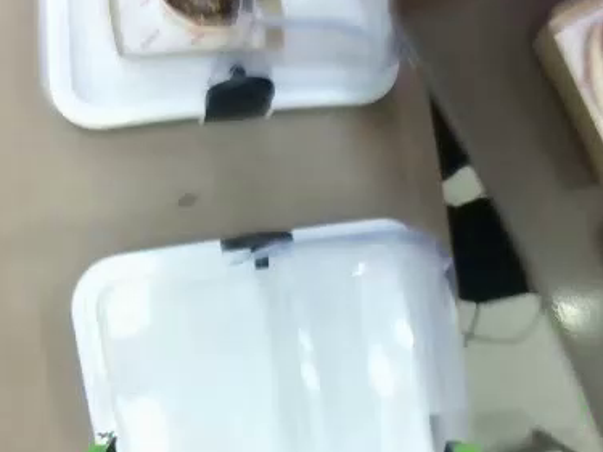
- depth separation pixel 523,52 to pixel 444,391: 5.7in
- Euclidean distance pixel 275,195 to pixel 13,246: 9.0in
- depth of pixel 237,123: 19.8in
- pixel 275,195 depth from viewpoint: 19.9in
